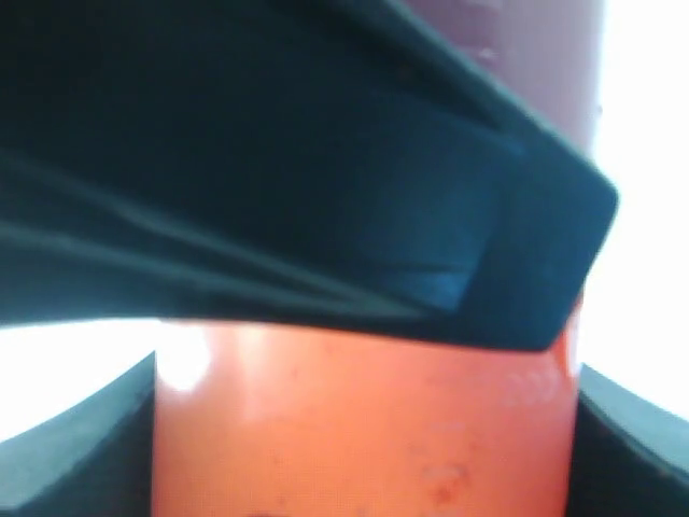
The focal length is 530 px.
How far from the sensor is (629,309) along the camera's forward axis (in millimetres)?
380

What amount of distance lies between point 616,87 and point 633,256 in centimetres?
12.8

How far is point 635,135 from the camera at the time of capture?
0.43 metres

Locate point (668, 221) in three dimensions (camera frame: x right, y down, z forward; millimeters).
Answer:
(248, -10, 409)

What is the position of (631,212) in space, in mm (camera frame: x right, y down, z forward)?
(221, -17, 410)

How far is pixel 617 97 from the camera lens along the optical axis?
0.41 meters

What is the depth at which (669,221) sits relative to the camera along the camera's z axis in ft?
1.34

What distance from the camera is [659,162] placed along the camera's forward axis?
42.6 centimetres

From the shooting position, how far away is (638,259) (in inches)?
15.47

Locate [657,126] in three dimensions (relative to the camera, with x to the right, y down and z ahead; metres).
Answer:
(0.241, -0.083, 0.410)

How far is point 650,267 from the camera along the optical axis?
15.32 inches

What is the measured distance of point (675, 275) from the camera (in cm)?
38.6

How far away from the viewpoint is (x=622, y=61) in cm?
37.7
